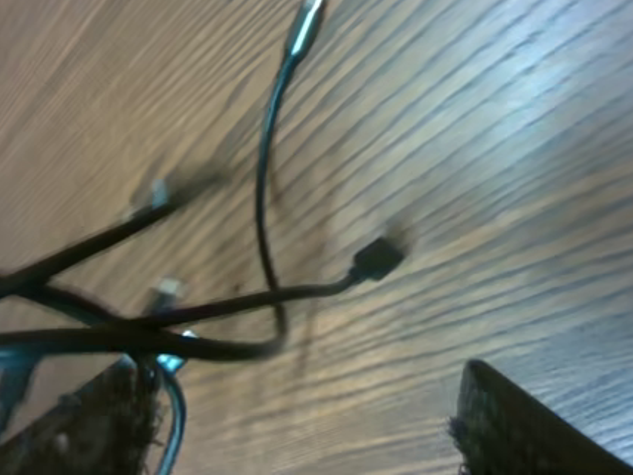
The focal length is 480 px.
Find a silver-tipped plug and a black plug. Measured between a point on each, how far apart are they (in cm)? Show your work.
Silver-tipped plug: at (303, 31), depth ≈ 22.3 cm
Black plug: at (379, 258), depth ≈ 22.2 cm
Gap across the image ≈ 11.1 cm
Depth gap = 22.3 − 22.2 = 0.1 cm
Total distance = √(gap across the image² + depth gap²) = √(11.1² + 0.1²) = 11.1 cm
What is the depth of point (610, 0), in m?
0.168
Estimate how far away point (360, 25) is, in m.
0.211
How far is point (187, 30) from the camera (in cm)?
25.5
